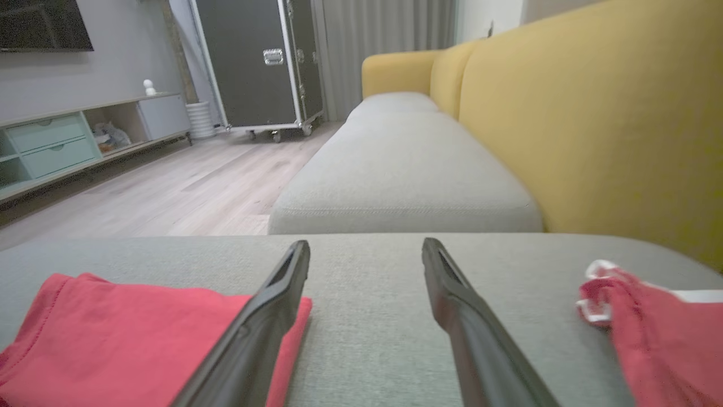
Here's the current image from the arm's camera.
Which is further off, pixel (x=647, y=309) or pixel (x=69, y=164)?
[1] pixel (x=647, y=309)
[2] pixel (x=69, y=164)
2
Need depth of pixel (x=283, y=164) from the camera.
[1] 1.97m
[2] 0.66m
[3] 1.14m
1
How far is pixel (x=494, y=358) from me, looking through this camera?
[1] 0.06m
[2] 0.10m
1
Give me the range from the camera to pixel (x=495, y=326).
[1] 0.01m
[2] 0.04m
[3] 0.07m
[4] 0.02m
3
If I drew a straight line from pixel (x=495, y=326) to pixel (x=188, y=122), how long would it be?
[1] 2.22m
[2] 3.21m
2
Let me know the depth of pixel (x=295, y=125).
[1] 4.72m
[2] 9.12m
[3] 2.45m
3
